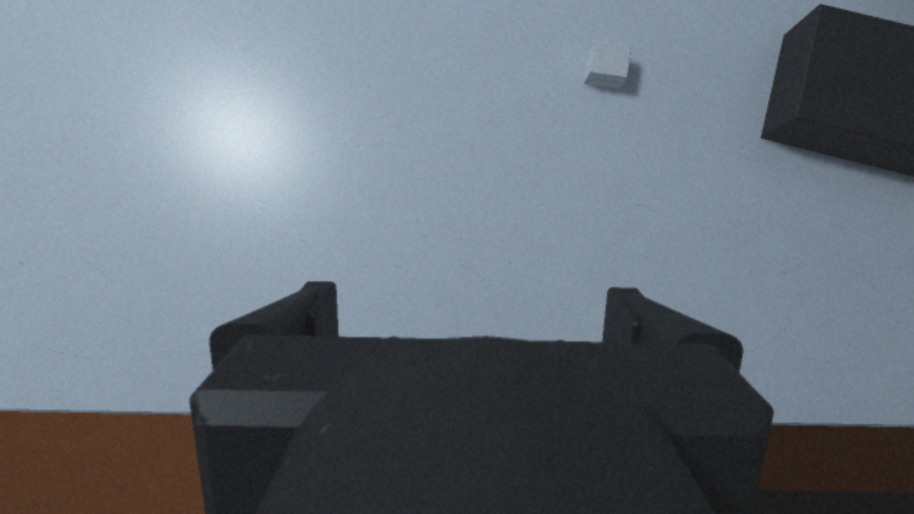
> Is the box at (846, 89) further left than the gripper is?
no
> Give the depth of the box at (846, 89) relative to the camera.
about 356 mm
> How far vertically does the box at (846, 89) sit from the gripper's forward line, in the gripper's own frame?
64 mm up
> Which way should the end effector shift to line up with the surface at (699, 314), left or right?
right
